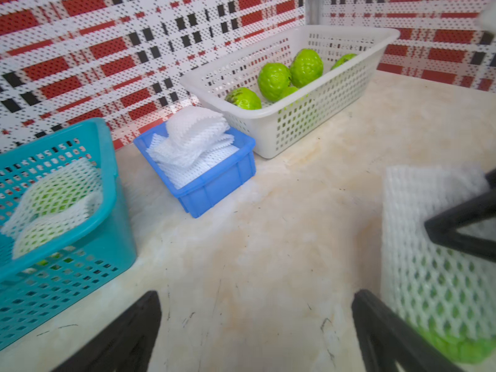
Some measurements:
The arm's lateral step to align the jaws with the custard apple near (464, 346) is 12.3 cm to the right.
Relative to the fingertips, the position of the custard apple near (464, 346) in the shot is lower.
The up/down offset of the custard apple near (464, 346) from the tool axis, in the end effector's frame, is 4.8 cm down.
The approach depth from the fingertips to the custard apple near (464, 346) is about 0.7 cm.
